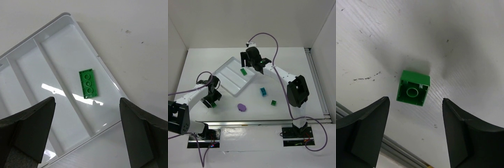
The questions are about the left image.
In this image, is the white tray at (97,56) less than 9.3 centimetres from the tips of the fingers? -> No
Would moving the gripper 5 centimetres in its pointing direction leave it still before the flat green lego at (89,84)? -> Yes
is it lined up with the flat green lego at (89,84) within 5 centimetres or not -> No
